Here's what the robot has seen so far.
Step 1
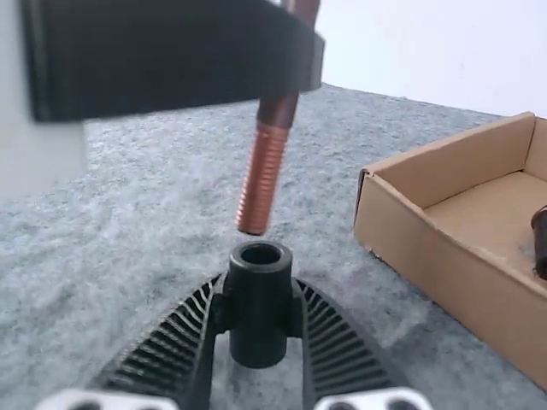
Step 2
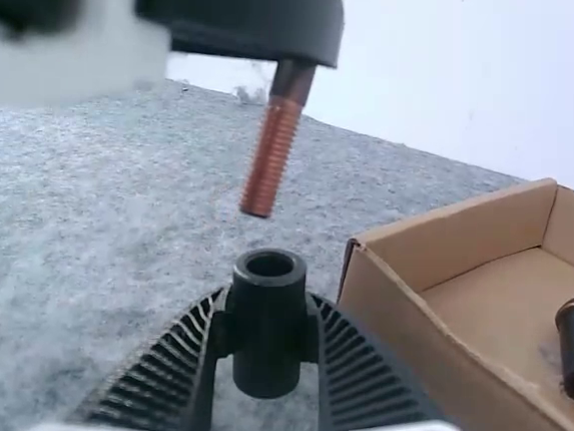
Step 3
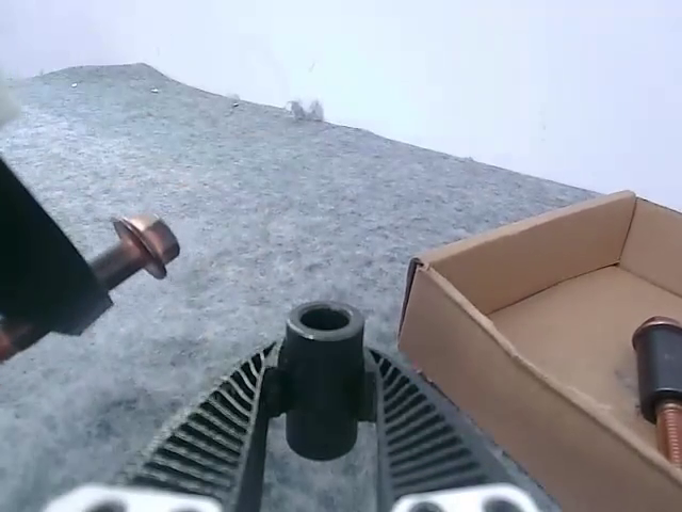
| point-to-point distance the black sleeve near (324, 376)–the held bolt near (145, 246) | 58mm |
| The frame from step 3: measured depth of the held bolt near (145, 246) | 124mm |
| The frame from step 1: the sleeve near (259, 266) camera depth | 113mm |
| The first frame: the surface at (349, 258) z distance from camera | 197mm |
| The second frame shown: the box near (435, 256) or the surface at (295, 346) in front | the surface at (295, 346) |
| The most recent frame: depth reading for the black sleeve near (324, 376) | 104mm |
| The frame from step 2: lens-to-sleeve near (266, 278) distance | 112mm |
